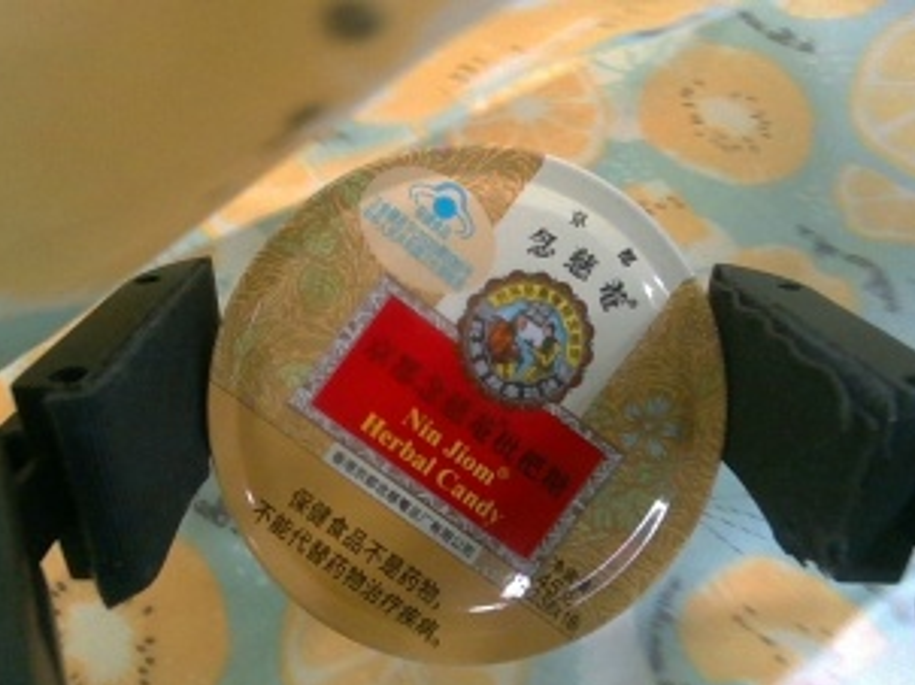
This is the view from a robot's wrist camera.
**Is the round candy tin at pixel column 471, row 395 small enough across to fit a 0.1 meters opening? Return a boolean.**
True

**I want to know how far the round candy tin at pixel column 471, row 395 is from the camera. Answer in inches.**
3.0 inches, roughly.

